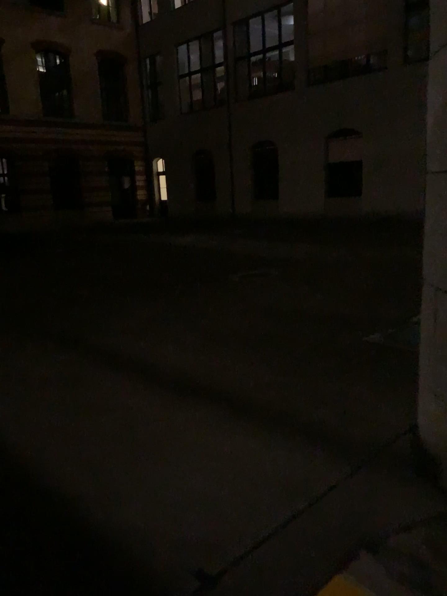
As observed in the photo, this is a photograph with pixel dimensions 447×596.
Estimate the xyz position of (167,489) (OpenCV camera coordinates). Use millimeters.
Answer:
(-272, 978, 2455)

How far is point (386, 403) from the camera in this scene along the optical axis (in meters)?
3.22

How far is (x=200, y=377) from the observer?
13.1 feet

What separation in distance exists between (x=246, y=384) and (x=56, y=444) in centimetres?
143

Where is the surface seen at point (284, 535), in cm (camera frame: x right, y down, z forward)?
(26, 102, 207)

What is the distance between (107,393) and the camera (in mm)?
3770

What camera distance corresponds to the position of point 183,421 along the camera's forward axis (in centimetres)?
320

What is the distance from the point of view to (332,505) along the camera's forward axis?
88.1 inches

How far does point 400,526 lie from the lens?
2.08m

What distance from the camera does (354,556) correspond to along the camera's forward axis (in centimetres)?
193

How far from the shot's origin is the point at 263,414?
127 inches

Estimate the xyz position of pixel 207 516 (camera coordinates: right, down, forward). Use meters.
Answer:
(-0.07, 1.01, 2.22)

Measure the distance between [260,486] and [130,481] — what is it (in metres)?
0.67

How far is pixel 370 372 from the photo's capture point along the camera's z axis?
3744 mm
